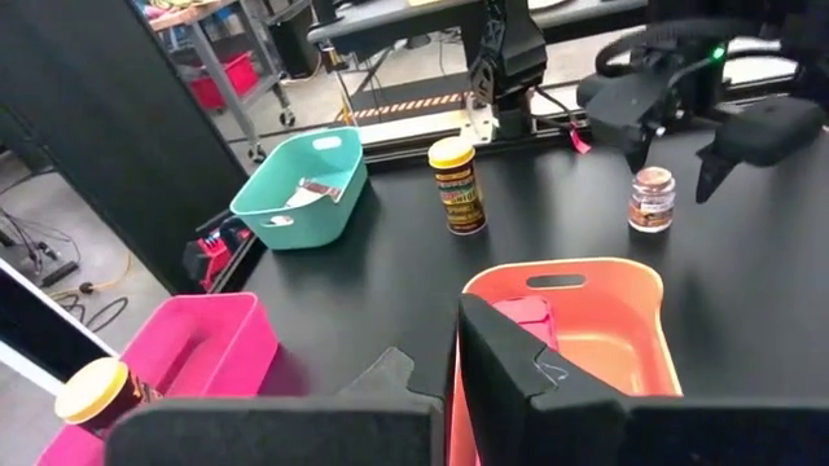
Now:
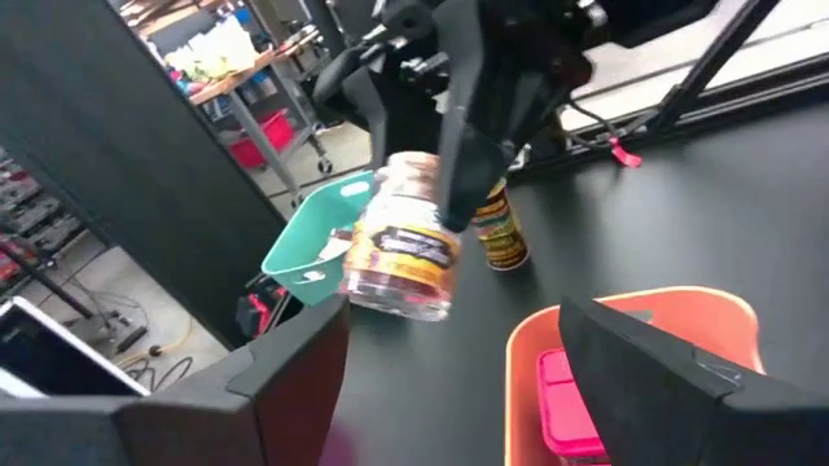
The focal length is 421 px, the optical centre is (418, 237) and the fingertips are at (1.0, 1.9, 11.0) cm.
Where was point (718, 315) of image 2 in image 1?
[632, 283]
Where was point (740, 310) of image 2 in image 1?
[651, 280]
